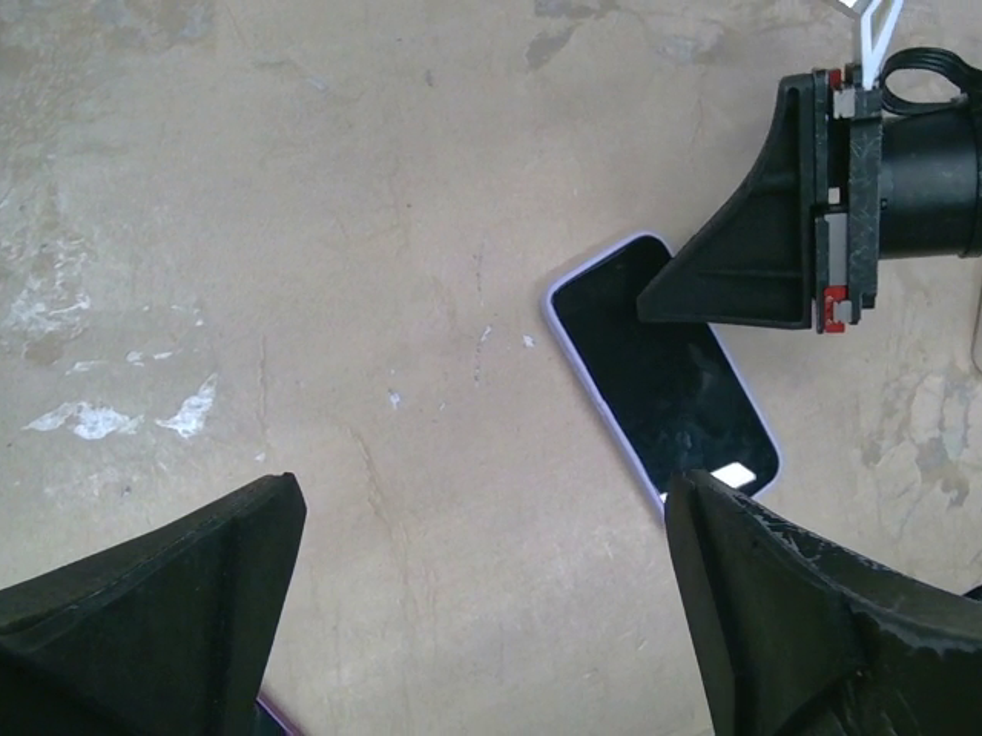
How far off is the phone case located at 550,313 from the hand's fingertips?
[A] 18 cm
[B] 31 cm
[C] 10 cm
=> [A] 18 cm
